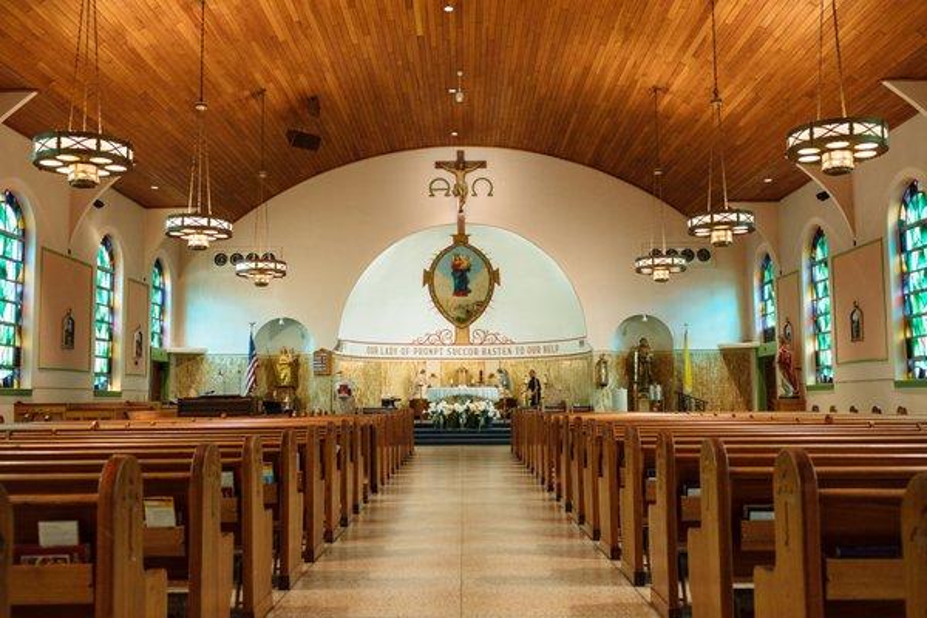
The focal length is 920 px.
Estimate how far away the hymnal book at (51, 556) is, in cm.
283.6
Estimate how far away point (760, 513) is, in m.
3.836
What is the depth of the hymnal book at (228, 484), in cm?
479.3
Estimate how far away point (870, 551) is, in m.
3.023
